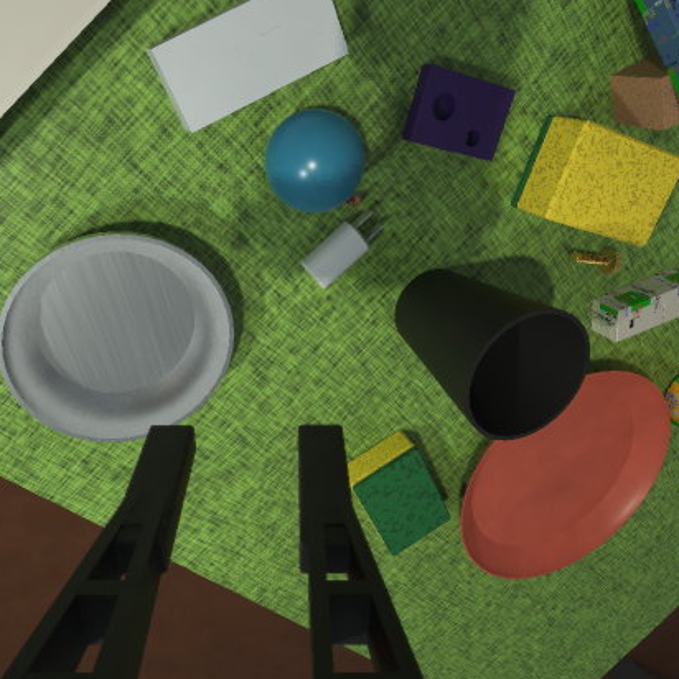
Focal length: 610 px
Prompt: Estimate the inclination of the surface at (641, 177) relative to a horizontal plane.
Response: approx. 0 deg

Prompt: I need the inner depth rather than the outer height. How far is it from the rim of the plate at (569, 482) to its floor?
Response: approx. 1.9 cm

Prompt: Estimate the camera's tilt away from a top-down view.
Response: approx. 35 deg

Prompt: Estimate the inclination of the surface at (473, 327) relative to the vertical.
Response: approx. 7 deg

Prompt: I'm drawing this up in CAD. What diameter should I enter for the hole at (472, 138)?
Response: approx. 1.0 cm

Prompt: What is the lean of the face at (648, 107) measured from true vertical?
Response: approx. 0 deg

